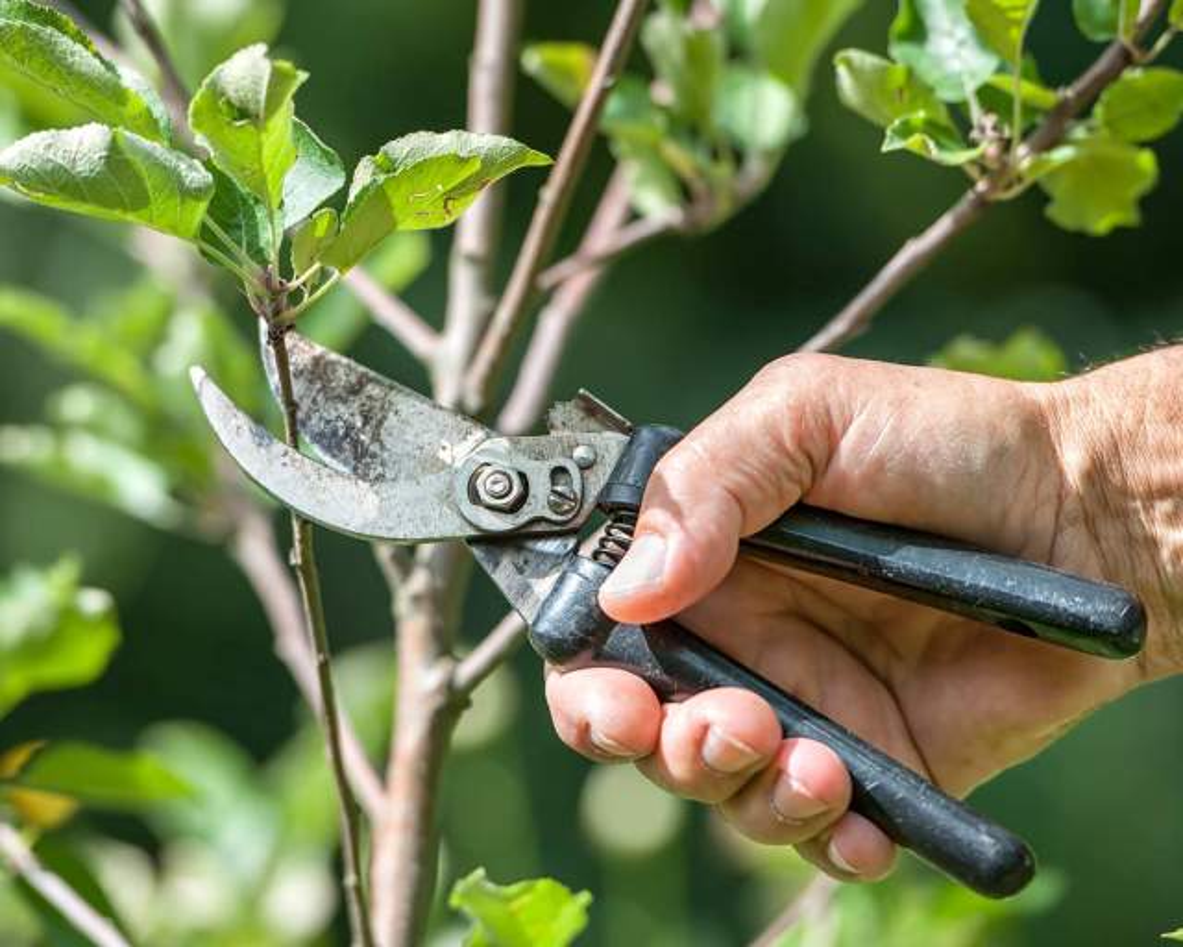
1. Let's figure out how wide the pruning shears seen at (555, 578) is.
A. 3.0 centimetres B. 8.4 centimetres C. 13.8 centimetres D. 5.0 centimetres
D. 5.0 centimetres
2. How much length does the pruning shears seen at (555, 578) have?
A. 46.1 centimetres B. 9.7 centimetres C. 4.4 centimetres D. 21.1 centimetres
D. 21.1 centimetres
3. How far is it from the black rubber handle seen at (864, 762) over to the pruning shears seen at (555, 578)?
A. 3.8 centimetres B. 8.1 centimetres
B. 8.1 centimetres
